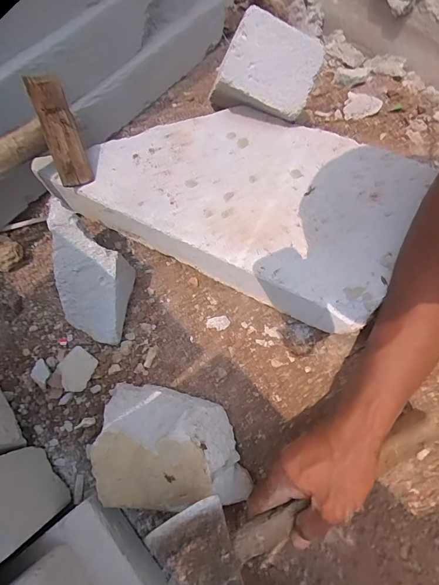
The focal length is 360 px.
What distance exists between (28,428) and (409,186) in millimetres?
495

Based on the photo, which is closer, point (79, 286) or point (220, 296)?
point (79, 286)

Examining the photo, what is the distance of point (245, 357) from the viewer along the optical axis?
446mm

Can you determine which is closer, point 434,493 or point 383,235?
point 383,235

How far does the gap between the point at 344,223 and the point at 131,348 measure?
28.0 cm

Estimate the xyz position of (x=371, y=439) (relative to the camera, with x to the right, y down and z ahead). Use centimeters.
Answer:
(12.5, 12.1, 29.2)

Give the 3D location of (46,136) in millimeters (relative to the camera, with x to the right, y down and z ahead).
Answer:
(-176, -158, 361)

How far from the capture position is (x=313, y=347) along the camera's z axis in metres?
0.452

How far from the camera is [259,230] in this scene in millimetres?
368

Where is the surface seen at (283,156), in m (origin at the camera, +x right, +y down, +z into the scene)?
(0.071, -0.151, 0.395)

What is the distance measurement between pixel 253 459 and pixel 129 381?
0.172 metres

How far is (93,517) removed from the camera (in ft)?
1.061

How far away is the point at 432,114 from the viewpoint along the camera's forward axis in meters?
0.581

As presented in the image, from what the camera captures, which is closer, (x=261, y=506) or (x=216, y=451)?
(x=261, y=506)

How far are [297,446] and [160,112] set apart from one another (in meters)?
0.485

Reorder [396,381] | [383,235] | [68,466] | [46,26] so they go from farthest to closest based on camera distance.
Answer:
[46,26] > [68,466] > [383,235] > [396,381]

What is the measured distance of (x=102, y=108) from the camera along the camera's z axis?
454mm

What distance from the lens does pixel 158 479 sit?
33.9cm

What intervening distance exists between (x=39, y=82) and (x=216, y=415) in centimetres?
38.1

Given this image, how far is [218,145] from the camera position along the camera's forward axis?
0.410m

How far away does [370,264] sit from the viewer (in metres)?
0.348

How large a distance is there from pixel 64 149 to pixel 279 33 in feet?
0.813

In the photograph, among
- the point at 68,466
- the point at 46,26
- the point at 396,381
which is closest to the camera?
the point at 396,381
